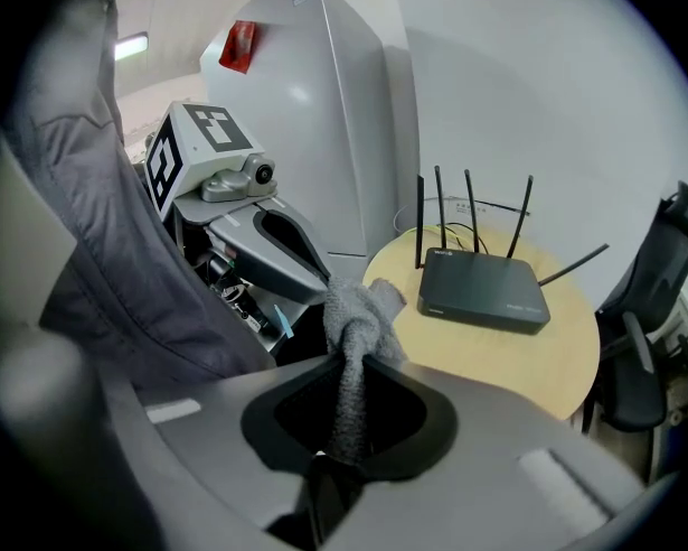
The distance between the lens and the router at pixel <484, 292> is 9.7 inches.
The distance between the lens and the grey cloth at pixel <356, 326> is 4.2 inches.
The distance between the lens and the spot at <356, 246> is 20.4 inches.
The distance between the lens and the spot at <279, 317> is 26.2 inches.
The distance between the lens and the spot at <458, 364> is 8.4 inches.
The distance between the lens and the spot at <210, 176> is 3.8 inches.
